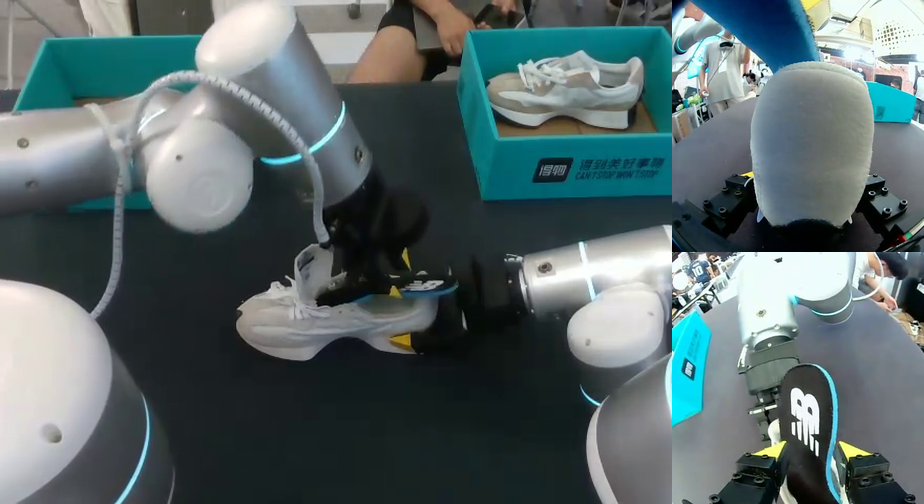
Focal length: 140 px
Measure how far the spot at (885, 311) and the spot at (755, 370) are from each other. Answer in mm. Just the number.
469
How far is the spot at (885, 311) from where the picture was taken? Answer in mm. Just the number.
385
How far is the spot at (894, 331) from me, looking through this camera? Answer in mm. Just the number.
334
The spot at (869, 292) — depth? Answer in mm. Just the number.
955
